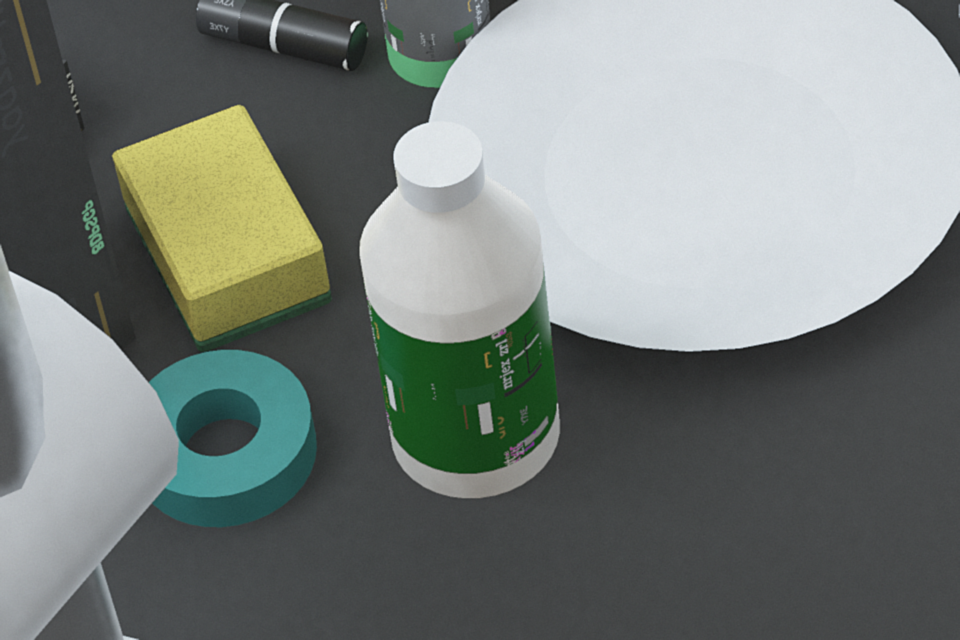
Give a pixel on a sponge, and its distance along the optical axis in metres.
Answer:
(222,228), 1.193 metres

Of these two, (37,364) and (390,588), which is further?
(390,588)

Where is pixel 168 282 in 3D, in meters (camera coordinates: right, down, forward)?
(-0.121, -0.015, 1.207)

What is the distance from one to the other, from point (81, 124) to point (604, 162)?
0.715 feet

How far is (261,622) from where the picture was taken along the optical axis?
1117 millimetres

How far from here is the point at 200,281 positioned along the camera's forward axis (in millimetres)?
1177

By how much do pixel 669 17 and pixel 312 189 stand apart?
0.543ft

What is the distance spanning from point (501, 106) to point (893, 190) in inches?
6.39

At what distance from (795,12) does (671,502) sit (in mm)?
243

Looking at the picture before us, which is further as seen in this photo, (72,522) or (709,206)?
(709,206)

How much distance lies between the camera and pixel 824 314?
1159mm

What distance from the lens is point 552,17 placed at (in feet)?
4.18

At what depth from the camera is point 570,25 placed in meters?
1.27

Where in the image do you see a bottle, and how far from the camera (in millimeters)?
[460, 320], 1065 millimeters

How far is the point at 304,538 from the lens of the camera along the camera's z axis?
113.9cm

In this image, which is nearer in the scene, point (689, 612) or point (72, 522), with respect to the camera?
point (72, 522)

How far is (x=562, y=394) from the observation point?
1.17m

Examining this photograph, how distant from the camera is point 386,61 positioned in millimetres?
1292

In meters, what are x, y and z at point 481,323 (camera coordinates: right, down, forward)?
(0.001, 0.001, 1.069)
